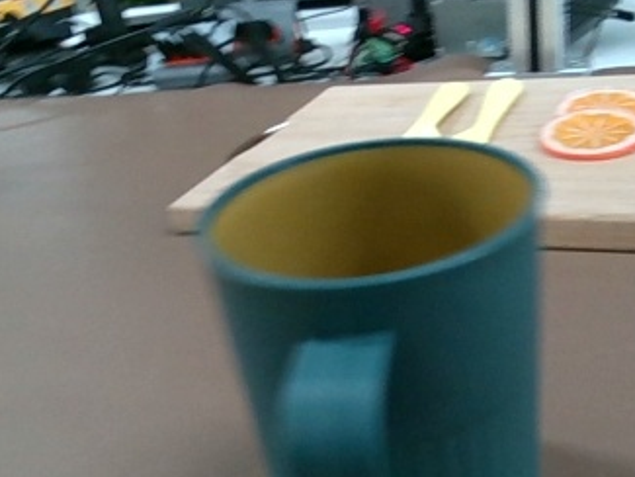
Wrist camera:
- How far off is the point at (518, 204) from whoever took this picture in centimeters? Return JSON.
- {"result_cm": 18.4}
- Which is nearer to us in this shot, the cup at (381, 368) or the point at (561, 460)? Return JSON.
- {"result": "cup at (381, 368)"}
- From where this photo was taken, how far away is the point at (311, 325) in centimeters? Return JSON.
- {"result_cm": 15.6}
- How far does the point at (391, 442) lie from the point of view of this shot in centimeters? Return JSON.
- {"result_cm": 16.5}
